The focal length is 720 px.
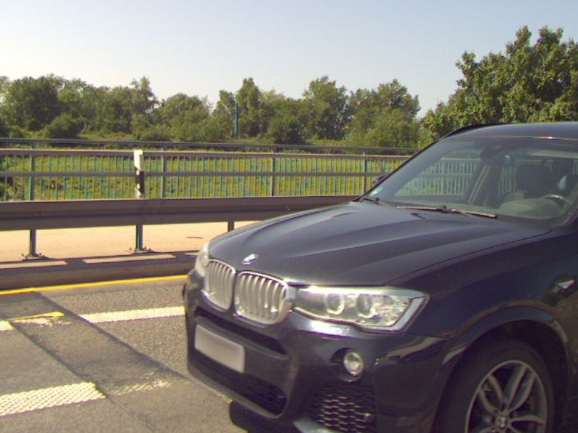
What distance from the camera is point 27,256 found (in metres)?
7.74

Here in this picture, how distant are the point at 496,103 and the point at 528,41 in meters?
2.72

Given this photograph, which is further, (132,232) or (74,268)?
(132,232)

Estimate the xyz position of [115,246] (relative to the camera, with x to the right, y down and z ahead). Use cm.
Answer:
(-210, 36, 857)

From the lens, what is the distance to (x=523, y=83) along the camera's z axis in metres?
29.5

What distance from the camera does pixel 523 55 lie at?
96.2ft

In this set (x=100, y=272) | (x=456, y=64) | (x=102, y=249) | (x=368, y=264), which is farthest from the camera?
(x=456, y=64)

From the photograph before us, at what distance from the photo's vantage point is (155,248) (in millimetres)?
8732

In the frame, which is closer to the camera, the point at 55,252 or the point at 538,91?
the point at 55,252

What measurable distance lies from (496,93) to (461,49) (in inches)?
107

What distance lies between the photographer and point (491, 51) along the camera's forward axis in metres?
30.7

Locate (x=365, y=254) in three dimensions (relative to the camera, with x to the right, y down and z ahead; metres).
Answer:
(0.41, 0.20, 4.06)

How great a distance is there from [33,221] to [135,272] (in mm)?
1237

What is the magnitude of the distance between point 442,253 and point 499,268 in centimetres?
32

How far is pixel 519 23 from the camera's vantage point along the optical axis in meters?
29.7

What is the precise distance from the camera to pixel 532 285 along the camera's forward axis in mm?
3473

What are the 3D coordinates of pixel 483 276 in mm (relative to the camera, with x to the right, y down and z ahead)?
(931, 270, 3659)

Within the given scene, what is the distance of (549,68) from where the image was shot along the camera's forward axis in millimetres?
28948

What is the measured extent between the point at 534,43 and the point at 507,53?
3.47 ft

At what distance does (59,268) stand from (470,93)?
2612cm

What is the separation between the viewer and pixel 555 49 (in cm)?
2890

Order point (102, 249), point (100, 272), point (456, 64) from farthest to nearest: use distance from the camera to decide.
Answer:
point (456, 64) > point (102, 249) > point (100, 272)
